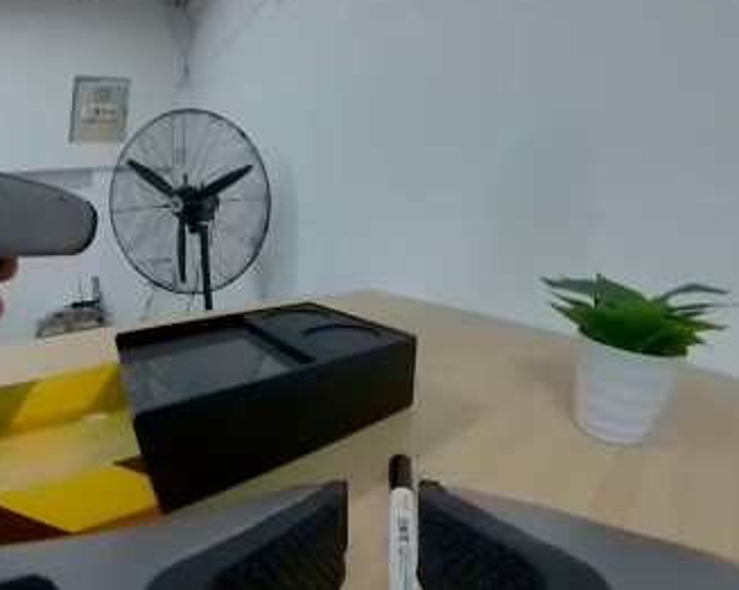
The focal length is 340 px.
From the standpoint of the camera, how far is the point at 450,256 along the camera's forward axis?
2.639 ft

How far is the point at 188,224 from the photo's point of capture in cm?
132.2

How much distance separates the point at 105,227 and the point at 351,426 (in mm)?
3001

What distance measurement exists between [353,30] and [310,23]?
30.4cm

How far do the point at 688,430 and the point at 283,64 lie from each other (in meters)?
1.666

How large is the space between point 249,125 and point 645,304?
5.790 ft

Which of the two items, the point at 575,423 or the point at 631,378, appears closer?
the point at 631,378

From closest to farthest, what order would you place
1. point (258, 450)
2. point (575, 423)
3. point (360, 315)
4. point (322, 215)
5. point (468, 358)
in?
point (258, 450)
point (575, 423)
point (468, 358)
point (360, 315)
point (322, 215)

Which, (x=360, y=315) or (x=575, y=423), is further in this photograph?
(x=360, y=315)

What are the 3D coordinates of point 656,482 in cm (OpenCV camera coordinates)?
(23.1, 14.9, 20.0)

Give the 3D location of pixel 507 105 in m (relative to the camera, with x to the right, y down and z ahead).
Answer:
(0.287, -0.407, 0.646)

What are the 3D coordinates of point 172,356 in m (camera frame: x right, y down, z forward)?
(-0.191, 0.057, 0.305)

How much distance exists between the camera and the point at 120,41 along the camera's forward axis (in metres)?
2.060

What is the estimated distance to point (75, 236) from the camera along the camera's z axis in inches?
4.25

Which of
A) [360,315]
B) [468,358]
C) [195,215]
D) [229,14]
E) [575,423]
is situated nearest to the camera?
[575,423]

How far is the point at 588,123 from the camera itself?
1.738 feet

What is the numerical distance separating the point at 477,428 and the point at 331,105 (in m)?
1.123

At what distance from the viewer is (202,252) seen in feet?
4.634

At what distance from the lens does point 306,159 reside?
121.5cm

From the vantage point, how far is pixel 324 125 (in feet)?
3.669

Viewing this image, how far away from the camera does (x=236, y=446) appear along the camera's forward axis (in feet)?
0.706

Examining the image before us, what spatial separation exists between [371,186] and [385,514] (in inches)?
35.76
